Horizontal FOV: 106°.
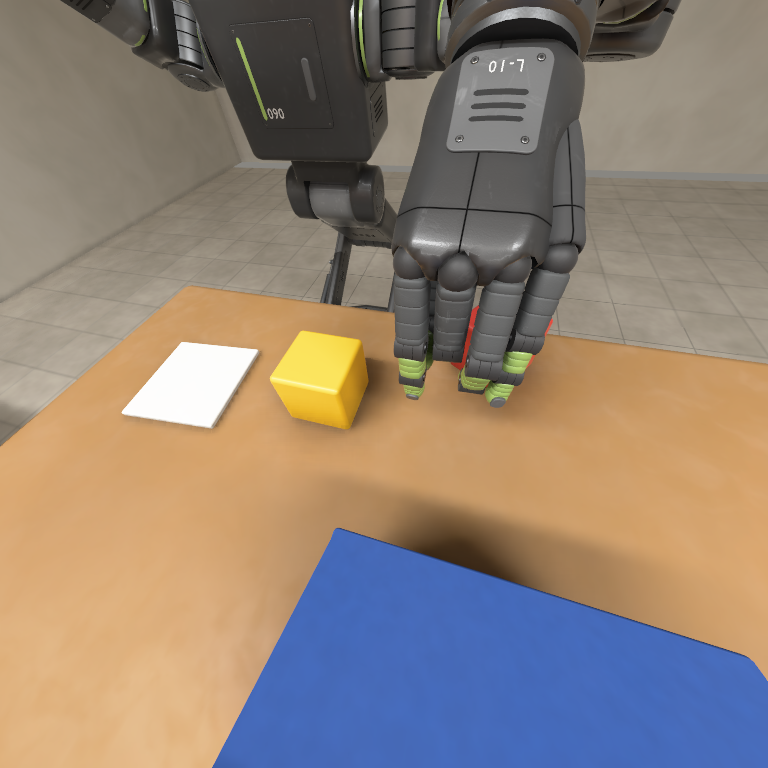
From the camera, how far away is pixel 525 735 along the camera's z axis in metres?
0.064

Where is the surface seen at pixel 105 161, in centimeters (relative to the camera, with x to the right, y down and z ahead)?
(-232.8, -186.0, 239.3)

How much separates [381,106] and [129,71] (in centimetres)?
351.6

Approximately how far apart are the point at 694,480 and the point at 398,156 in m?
3.963

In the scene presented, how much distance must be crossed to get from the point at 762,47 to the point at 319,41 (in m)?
3.784

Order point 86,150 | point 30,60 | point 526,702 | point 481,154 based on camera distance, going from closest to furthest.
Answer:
point 526,702 → point 481,154 → point 30,60 → point 86,150

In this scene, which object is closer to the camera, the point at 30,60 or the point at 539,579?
the point at 539,579

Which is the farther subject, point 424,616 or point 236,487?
point 236,487

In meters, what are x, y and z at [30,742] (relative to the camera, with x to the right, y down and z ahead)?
(-0.191, 0.194, 0.154)

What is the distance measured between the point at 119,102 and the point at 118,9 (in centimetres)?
321.1

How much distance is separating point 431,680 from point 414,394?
0.440ft

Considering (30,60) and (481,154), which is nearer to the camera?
(481,154)

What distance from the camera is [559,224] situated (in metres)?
0.111

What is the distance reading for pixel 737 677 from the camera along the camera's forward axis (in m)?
0.077

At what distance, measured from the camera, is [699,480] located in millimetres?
216

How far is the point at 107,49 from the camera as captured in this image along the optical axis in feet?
7.471

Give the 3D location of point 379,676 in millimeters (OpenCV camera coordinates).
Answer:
(-1, 72, 70)

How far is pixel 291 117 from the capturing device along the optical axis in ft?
1.859

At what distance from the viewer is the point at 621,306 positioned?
1597mm

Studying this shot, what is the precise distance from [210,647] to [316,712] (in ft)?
0.547

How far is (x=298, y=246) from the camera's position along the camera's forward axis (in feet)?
7.345

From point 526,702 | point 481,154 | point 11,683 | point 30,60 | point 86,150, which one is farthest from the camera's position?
point 86,150

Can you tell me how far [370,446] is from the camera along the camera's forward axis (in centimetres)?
24.8
